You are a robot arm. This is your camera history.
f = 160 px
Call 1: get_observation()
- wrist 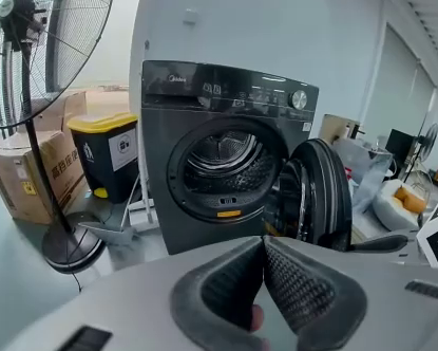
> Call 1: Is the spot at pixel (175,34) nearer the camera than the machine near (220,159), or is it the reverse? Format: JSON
{"estimate": "machine near (220,159)"}
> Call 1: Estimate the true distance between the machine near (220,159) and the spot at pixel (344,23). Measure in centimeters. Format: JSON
{"estimate_cm": 184.7}
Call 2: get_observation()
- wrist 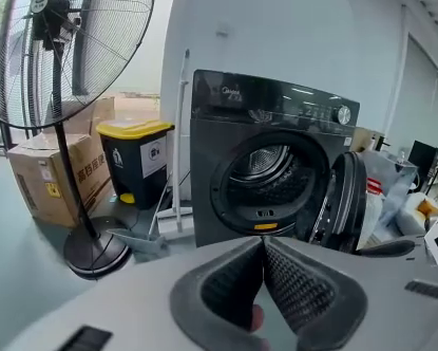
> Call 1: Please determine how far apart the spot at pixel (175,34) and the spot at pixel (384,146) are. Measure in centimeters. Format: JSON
{"estimate_cm": 341.8}
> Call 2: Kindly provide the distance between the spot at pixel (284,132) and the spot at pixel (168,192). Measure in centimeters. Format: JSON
{"estimate_cm": 100.1}
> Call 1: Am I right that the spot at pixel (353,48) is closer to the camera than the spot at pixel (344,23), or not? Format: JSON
{"estimate": false}
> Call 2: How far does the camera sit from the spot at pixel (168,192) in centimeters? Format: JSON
{"estimate_cm": 122.7}
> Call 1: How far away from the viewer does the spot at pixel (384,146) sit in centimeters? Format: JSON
{"estimate_cm": 182.4}
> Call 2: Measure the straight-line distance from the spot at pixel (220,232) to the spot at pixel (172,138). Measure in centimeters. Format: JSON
{"estimate_cm": 78.4}
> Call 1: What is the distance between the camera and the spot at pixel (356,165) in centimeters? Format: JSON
{"estimate_cm": 118.7}
